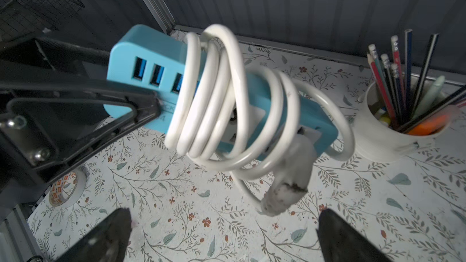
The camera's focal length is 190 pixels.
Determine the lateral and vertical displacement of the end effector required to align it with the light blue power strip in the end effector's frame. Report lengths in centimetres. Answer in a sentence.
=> The planar move that aligns the end effector with the light blue power strip is 4.3 centimeters to the left and 6.6 centimeters up.
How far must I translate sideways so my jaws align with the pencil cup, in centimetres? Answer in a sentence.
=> The left/right displacement of the pencil cup relative to the tool tip is 23.0 centimeters to the right.
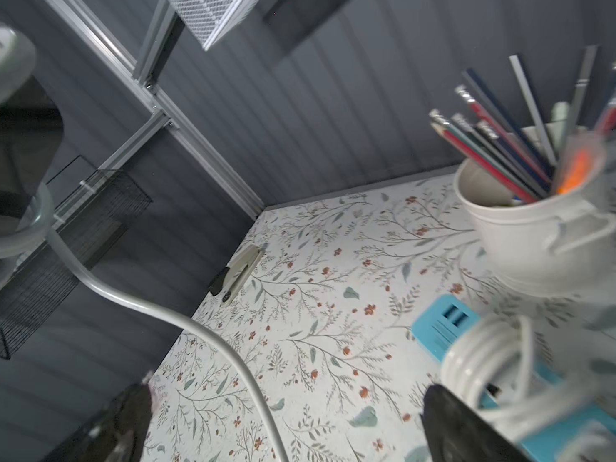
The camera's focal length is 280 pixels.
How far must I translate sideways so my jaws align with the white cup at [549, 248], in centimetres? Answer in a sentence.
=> The left/right displacement of the white cup relative to the tool tip is 19.6 centimeters to the right.
